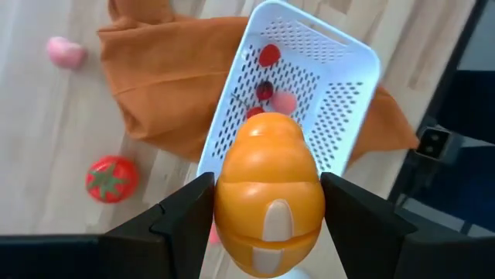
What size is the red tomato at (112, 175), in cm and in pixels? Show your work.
Physical size ≈ 5.2 cm
Opposite edges: (112, 156), (112, 203)
Size in the image = 203 - 156 = 47 px
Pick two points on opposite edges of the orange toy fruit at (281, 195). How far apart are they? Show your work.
Physical size ≈ 4.0 cm
Opposite edges: (215, 195), (323, 195)
Size in the image = 323 - 215 = 108 px
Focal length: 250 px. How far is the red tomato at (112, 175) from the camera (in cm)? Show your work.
Distance = focal length × physical size / size in the image = 250 × 5.2 / 47 = 27.7 cm
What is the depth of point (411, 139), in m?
0.344
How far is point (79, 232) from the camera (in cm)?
32.0
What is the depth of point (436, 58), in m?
0.377
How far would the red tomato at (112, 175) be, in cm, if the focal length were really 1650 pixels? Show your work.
Distance = focal length × physical size / size in the image = 1650 × 5.2 / 47 = 182.6 cm
